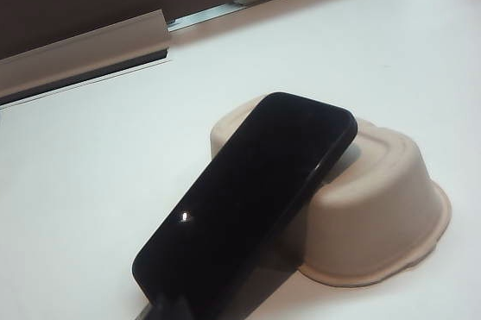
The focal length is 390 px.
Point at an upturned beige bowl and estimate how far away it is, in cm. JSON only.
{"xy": [378, 213], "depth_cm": 21.8}
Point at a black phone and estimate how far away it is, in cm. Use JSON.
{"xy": [248, 203], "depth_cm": 23.2}
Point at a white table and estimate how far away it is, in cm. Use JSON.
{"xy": [57, 213], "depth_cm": 37.7}
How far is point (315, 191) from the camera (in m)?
0.223
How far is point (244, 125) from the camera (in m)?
0.268
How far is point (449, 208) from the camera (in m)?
0.250
